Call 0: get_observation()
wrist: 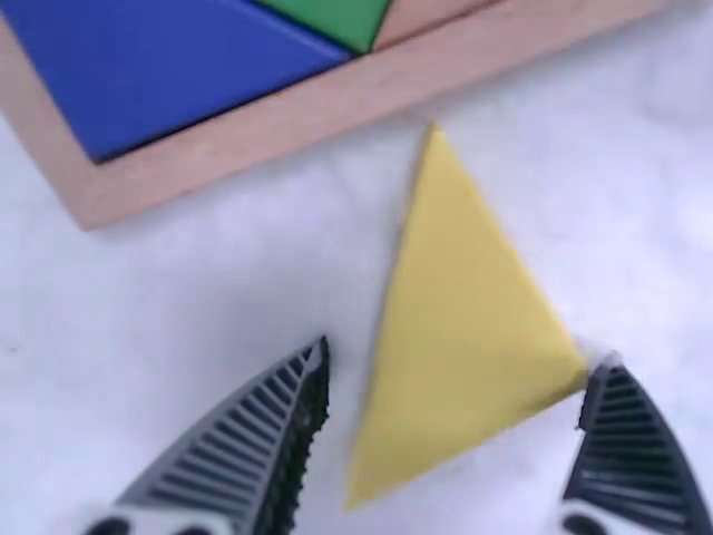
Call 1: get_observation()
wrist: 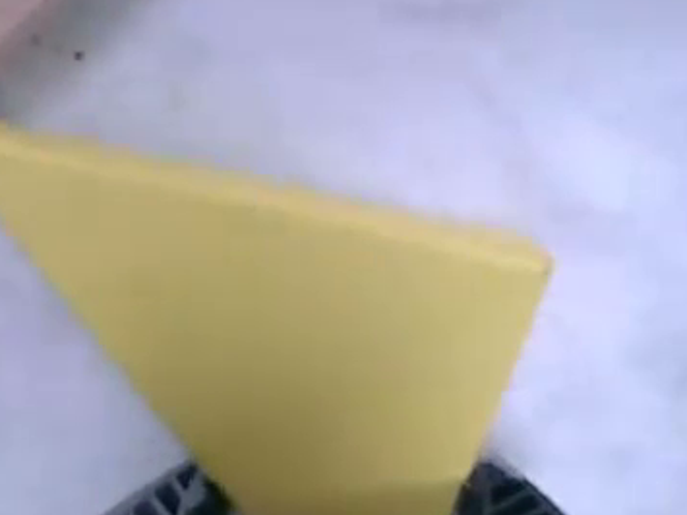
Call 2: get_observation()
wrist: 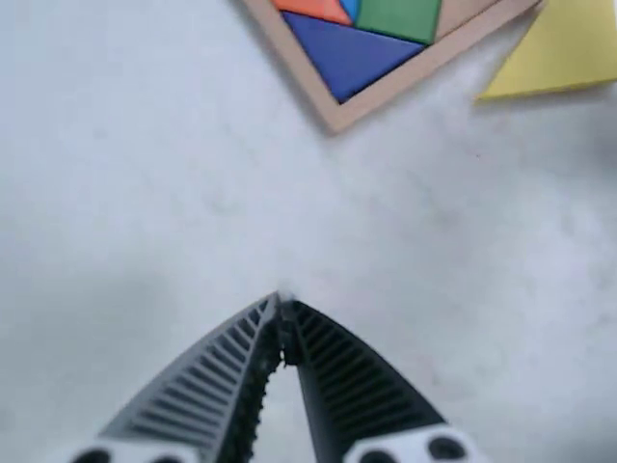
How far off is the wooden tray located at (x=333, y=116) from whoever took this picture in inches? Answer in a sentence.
The z-distance from the camera to the wooden tray located at (x=333, y=116) is 8.0 in.
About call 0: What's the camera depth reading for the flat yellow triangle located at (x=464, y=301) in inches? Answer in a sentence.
As far as I can tell, the flat yellow triangle located at (x=464, y=301) is 4.3 in from the camera.
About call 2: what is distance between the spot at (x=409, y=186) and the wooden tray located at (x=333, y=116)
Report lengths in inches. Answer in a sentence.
The distance separating the spot at (x=409, y=186) and the wooden tray located at (x=333, y=116) is roughly 1.9 in.
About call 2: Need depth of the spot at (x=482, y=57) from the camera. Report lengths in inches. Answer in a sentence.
From the lens, the spot at (x=482, y=57) is about 8.1 in away.
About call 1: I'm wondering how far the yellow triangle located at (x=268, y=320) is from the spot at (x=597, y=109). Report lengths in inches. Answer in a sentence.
As the crow flies, the spot at (x=597, y=109) to the yellow triangle located at (x=268, y=320) is 1.8 in.
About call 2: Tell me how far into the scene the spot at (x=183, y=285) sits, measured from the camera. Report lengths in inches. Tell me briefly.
The depth at the spot at (x=183, y=285) is 8.2 in.
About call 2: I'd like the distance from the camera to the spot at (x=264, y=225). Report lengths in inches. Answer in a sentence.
The picture puts the spot at (x=264, y=225) at a depth of 8.2 in.
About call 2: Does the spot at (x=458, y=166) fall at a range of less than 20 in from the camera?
yes
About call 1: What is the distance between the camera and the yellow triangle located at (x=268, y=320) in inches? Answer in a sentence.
The camera sees the yellow triangle located at (x=268, y=320) at a depth of 4.3 in.
